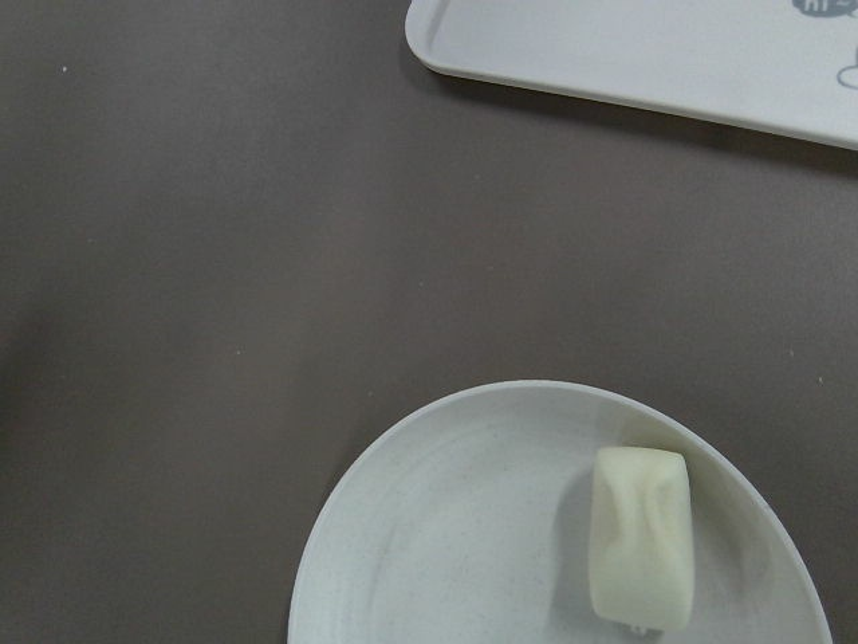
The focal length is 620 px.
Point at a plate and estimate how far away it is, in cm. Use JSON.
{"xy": [448, 540], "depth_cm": 26.9}
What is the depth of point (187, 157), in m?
0.379
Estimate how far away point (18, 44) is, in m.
0.457
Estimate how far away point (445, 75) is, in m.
0.345
